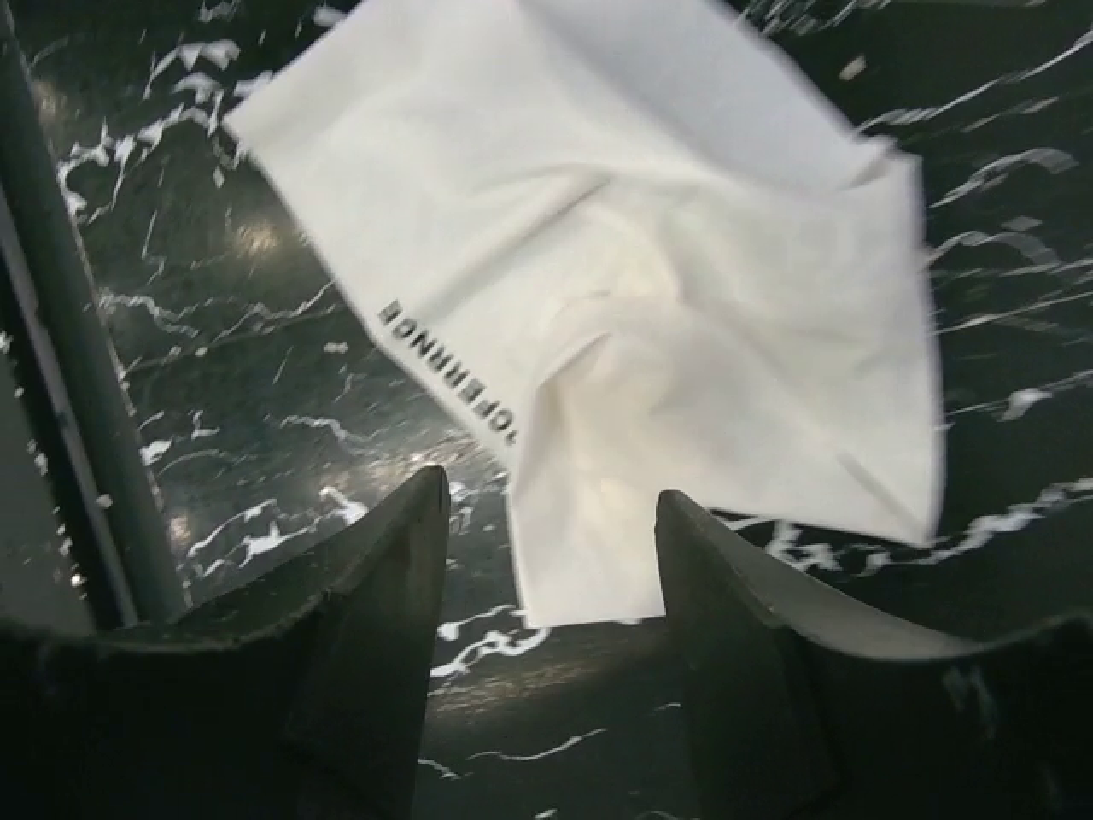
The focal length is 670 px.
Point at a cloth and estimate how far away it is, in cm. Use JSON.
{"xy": [598, 214], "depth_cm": 23.0}
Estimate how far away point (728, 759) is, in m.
0.084
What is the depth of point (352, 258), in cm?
24.3
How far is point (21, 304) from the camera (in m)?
0.268
